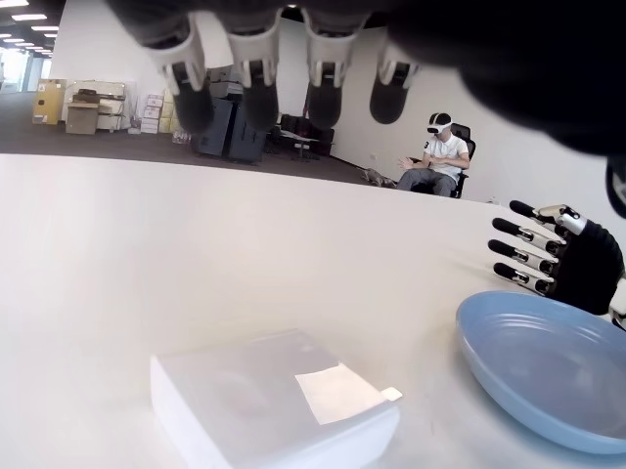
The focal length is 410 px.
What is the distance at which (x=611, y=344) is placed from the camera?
0.694 feet

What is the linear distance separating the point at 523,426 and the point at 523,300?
116mm

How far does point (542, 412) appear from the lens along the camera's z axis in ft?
0.419

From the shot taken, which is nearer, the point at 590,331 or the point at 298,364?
the point at 298,364

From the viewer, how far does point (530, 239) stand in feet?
1.103

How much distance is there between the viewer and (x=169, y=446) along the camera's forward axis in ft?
0.389

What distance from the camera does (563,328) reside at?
23.8 cm

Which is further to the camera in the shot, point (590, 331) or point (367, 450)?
point (590, 331)

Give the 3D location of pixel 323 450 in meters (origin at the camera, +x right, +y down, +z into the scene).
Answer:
(0.003, 0.055, 0.096)

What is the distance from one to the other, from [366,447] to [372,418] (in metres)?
0.013

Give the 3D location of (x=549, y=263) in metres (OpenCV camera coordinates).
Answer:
(0.210, 0.018, 0.312)

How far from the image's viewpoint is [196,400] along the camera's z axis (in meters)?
0.102

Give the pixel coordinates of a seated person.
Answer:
(435, 161)

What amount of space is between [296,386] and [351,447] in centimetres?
2.5

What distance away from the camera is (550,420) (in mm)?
124

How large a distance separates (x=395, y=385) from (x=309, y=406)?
0.250 ft

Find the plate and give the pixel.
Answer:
[549,366]

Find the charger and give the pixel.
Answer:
(275, 402)

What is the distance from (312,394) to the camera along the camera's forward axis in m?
0.116

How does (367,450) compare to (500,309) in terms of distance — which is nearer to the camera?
(367,450)
